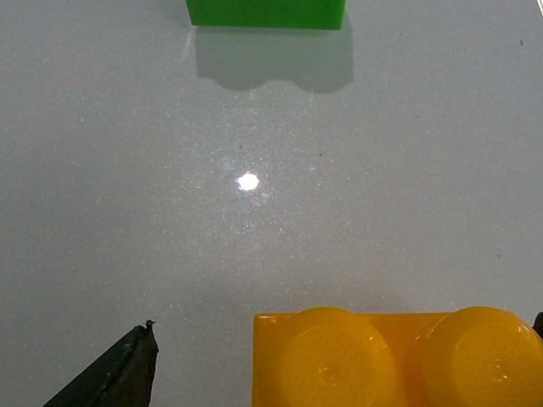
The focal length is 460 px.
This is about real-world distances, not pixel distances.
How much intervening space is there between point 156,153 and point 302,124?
5.7 cm

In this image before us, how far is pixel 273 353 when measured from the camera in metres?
0.09

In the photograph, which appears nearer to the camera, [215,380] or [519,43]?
[215,380]

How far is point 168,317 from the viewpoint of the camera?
15.1 cm

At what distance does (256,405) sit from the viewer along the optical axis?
0.09 m

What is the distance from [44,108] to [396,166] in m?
0.14

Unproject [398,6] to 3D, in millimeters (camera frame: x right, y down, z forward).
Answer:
(57, -88, 208)

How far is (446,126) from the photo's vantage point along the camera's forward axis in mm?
181

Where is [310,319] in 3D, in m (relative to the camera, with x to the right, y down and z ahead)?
(0.008, 0.022, 0.089)

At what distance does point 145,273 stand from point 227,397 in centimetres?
5.0

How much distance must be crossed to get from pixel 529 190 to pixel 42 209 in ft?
0.59

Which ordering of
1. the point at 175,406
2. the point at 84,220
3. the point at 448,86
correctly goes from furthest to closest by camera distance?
the point at 448,86 → the point at 84,220 → the point at 175,406

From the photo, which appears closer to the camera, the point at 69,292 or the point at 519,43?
the point at 69,292

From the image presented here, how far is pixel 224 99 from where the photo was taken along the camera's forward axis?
0.614ft

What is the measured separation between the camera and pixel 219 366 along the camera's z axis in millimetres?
143

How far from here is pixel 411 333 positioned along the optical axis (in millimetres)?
95

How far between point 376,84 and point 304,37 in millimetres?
38

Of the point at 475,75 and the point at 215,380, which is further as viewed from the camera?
the point at 475,75

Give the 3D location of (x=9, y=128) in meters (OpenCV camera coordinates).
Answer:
(-0.101, -0.029, 0.183)

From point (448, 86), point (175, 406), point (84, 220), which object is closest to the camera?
point (175, 406)

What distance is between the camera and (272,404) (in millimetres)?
83

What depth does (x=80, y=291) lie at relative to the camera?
15.6 centimetres

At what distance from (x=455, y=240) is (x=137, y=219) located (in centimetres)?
11.3
